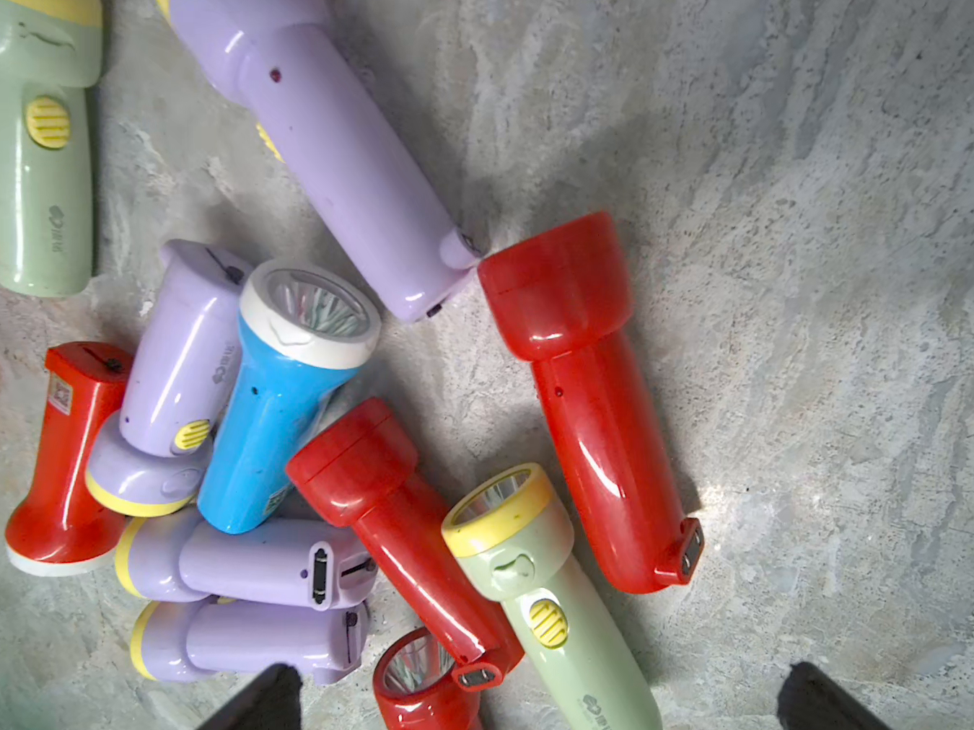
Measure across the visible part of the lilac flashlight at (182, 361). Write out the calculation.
True size ≈ 12.2 cm
Edge pixels: (130, 515), (221, 249)
Size in pixels = √((221 − 130)² + (515 − 249)²) = 281 px
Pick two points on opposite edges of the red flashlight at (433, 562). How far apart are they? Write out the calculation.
True size ≈ 11.7 cm
Edge pixels: (327, 428), (514, 666)
Size in pixels = √((514 − 327)² + (666 − 428)²) = 303 px
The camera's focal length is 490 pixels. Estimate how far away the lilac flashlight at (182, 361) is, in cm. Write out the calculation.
Distance = focal length × true size ÷ size in pixels = 490 × 12.2 ÷ 281 = 21.3 cm
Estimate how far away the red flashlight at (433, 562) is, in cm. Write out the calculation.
Distance = focal length × true size ÷ size in pixels = 490 × 11.7 ÷ 303 = 18.9 cm
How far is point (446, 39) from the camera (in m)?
0.175
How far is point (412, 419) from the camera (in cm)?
22.0
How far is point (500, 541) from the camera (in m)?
0.171
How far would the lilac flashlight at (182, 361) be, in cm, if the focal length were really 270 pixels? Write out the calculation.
Distance = focal length × true size ÷ size in pixels = 270 × 12.2 ÷ 281 = 11.7 cm
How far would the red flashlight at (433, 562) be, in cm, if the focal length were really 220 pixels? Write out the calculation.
Distance = focal length × true size ÷ size in pixels = 220 × 11.7 ÷ 303 = 8.5 cm
